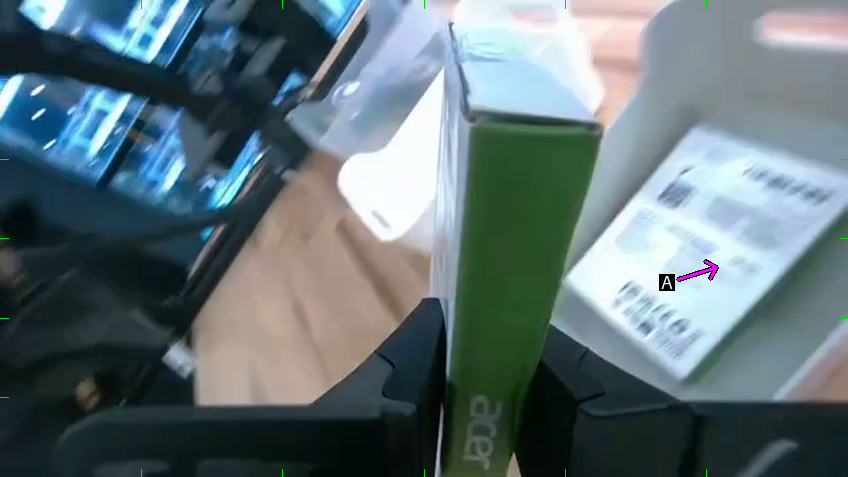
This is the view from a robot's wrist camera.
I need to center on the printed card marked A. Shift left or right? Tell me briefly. Easy: right.
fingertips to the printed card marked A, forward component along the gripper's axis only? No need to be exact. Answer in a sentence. I'd say 4 inches.
